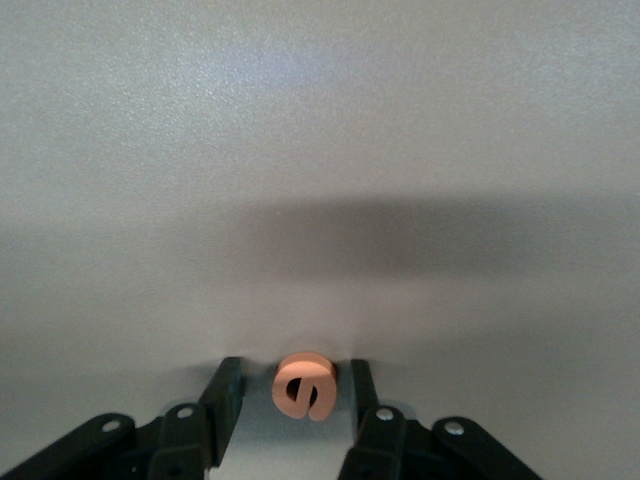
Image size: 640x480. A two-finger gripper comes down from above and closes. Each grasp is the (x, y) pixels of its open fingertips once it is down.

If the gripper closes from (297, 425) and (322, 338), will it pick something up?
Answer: Yes

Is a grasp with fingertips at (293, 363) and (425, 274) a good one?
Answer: No

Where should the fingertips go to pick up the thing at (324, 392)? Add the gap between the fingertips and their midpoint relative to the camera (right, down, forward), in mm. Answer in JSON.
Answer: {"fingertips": [[247, 376], [364, 387]], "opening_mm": 47, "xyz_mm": [-6, 56, 154]}

